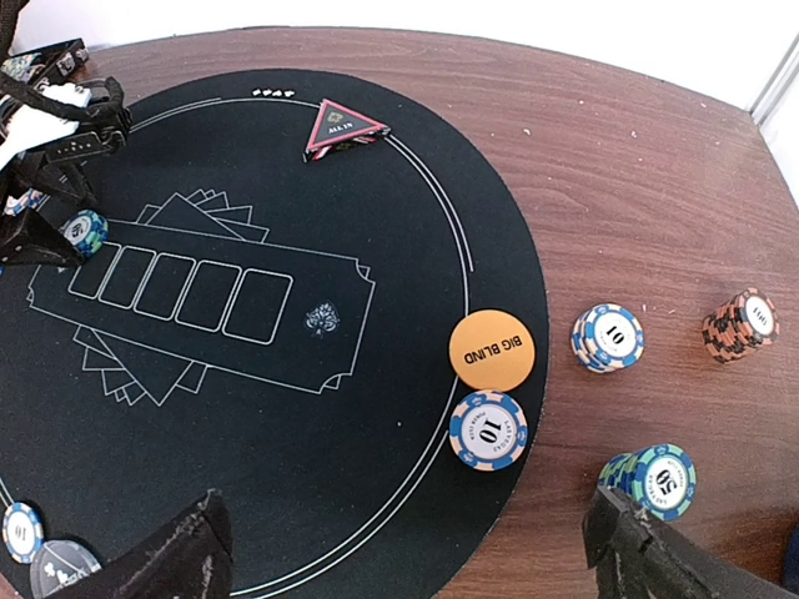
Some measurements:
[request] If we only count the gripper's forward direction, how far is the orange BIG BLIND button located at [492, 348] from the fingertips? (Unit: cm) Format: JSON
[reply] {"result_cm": 13.8}
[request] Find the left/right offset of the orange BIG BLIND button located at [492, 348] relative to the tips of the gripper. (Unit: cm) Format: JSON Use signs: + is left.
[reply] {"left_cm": -4.6}
